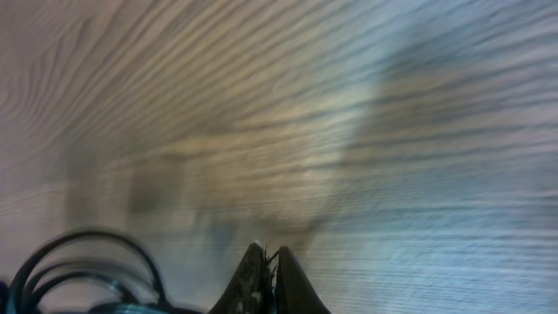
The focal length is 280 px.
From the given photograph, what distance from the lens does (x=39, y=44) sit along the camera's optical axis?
0.270m

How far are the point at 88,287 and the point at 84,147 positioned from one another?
7.77 inches

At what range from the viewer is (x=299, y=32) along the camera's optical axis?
0.513 feet

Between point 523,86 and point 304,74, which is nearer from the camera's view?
point 523,86

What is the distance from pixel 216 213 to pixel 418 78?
0.165 meters

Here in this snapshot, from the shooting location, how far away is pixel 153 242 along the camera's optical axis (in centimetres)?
26.8

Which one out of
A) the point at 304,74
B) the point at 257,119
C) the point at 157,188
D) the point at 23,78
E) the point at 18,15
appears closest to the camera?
the point at 304,74

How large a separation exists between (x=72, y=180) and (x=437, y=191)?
1.142 feet

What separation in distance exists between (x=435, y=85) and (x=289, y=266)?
0.112 meters

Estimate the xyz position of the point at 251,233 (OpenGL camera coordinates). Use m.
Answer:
(-0.019, -0.057, -0.209)

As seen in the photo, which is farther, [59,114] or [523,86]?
[59,114]

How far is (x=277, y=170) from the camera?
0.186 metres

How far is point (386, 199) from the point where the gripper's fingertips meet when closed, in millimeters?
89

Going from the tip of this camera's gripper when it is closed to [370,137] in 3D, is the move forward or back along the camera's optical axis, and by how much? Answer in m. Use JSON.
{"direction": "forward", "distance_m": 0.059}

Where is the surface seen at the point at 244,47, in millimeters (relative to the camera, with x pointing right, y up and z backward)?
(-20, 66, -174)

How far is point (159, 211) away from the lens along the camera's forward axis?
25.2 cm

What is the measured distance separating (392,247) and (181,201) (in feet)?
0.537

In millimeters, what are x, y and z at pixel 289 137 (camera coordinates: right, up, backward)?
(8, 11, -176)

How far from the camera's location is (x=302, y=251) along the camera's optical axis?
19.3 cm

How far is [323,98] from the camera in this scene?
16.0cm

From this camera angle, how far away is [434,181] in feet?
0.475

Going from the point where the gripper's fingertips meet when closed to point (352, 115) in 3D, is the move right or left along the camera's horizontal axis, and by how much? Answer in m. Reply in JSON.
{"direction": "right", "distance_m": 0.042}

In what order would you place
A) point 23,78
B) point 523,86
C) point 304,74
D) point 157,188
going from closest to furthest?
point 523,86 < point 304,74 < point 157,188 < point 23,78

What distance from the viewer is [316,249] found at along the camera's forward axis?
18.7cm

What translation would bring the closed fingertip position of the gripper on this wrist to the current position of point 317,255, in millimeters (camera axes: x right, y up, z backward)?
(28, -32, -94)

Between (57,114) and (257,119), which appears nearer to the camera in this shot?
(257,119)

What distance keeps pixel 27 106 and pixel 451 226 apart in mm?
414
